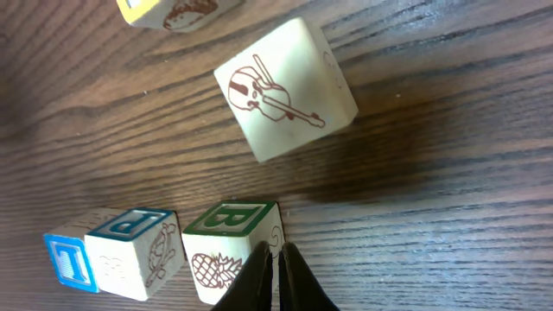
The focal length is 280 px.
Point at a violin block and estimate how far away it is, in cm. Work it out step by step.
Position in the image: (285, 91)
Opposite edges: (261, 38), (310, 141)
Size in the image = √((310 - 261)² + (141 - 38)²) = 114 px
True size ≈ 3.0 cm
Depth = focal length · true size / size in the image = 280 · 3.0 / 114 = 7.4 cm
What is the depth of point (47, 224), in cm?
19.0
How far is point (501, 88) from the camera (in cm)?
8.2
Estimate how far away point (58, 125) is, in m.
0.158
